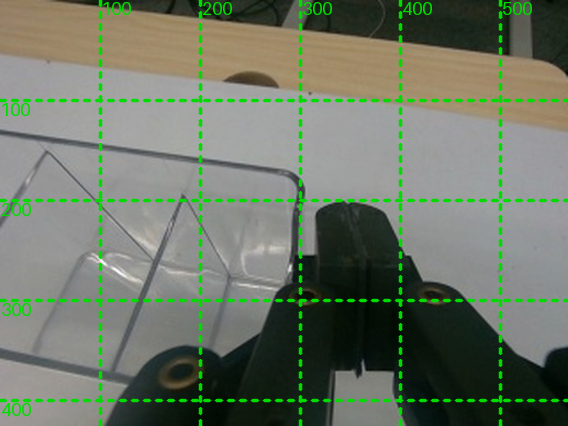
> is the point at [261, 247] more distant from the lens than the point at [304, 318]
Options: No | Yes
Yes
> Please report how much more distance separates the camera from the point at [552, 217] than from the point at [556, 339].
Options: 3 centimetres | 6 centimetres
3 centimetres
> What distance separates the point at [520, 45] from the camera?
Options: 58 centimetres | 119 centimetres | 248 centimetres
119 centimetres
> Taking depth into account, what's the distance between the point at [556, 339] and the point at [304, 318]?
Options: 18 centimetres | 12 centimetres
18 centimetres
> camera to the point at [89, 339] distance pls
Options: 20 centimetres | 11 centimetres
20 centimetres
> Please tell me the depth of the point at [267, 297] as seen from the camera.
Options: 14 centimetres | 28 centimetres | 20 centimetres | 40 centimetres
20 centimetres
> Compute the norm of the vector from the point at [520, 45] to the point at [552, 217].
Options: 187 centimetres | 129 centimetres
129 centimetres
